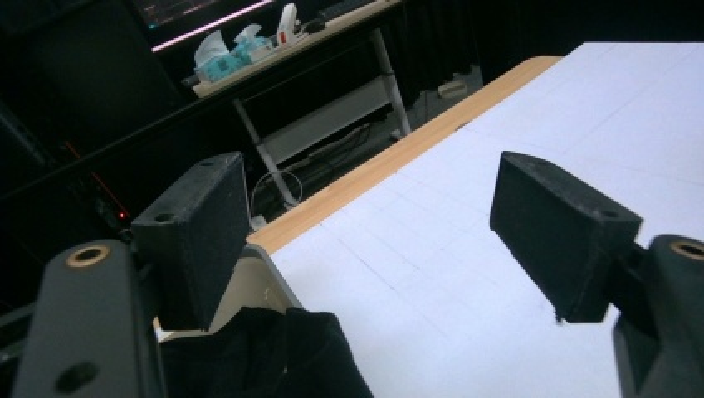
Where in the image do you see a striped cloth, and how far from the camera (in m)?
The camera can't see the striped cloth from here.
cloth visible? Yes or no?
yes
